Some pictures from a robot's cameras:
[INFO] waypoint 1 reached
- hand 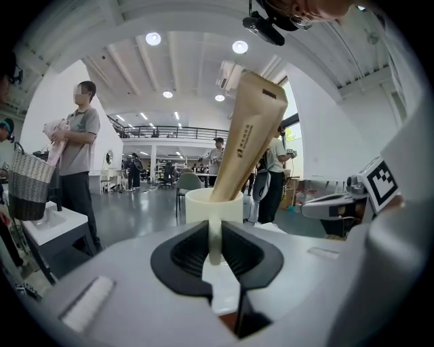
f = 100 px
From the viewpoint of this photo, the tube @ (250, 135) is 0.09 meters away.
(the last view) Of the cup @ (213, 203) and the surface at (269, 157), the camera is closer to the cup @ (213, 203).
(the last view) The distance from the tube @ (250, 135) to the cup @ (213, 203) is 0.08 meters.
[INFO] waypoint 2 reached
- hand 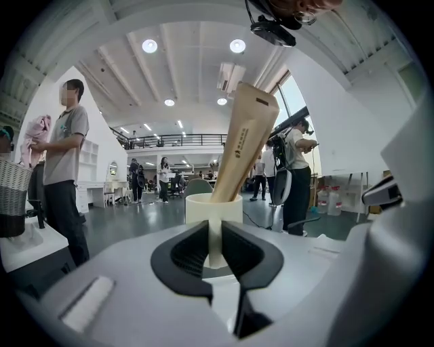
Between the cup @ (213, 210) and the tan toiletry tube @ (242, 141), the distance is 0.08 meters.
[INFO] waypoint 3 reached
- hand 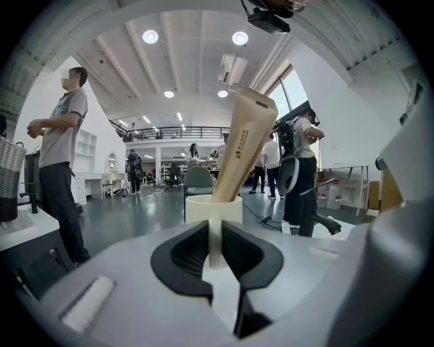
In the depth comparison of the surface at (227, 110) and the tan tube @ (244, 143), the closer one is the tan tube @ (244, 143).
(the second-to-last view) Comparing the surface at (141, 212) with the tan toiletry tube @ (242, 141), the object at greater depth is the surface at (141, 212).
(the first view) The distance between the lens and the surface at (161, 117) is 5.93 meters.
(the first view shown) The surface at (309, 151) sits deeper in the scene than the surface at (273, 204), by 0.85 meters.
